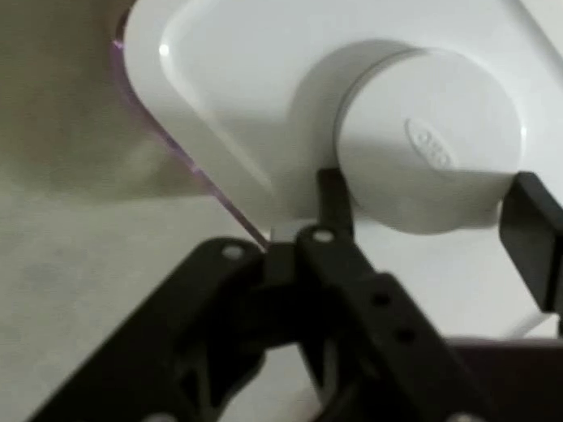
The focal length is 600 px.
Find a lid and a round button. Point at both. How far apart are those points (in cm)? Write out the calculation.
Lid: pixel (357, 35), depth ≈ 15.9 cm
Round button: pixel (429, 131), depth ≈ 15.6 cm
Gap across the image ≈ 3.2 cm
Depth gap = 15.9 − 15.6 = 0.3 cm
Total distance = √(gap across the image² + depth gap²) = √(3.2² + 0.3²) = 3.2 cm
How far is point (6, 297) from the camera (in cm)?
31.7
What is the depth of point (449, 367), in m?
0.079
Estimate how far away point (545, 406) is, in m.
0.083
